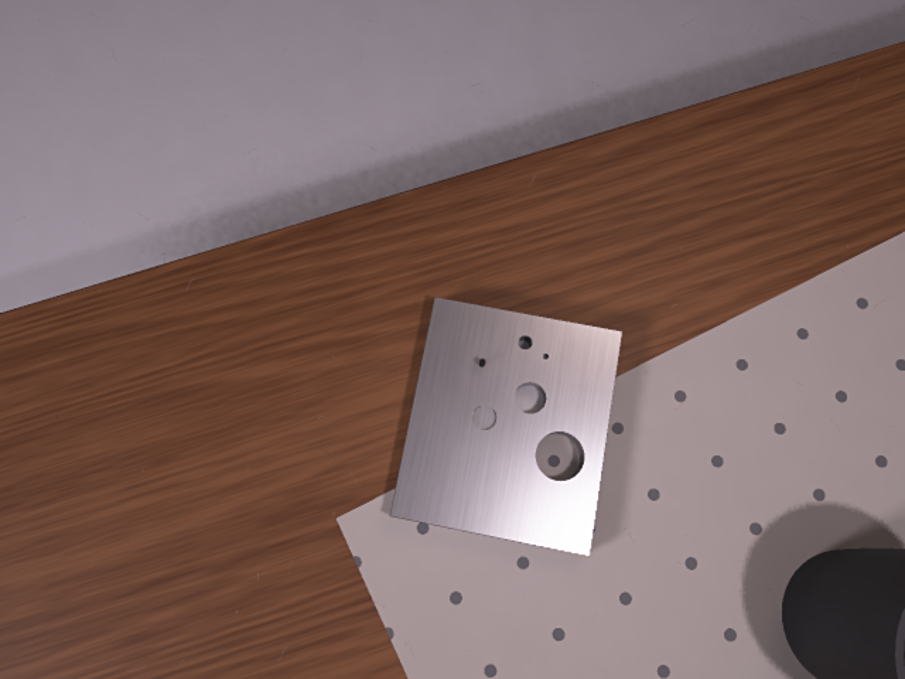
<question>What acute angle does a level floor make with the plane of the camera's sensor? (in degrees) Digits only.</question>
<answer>12</answer>
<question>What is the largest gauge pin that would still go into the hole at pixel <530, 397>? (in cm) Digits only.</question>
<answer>2</answer>
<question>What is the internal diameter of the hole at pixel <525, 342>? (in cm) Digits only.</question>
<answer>1</answer>
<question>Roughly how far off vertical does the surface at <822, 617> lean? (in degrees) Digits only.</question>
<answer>3</answer>
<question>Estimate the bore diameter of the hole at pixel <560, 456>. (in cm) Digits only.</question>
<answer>3</answer>
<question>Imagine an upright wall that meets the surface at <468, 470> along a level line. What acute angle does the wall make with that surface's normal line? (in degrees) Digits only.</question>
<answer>0</answer>
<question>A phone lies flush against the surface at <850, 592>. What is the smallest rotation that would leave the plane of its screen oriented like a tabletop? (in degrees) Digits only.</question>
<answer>88</answer>
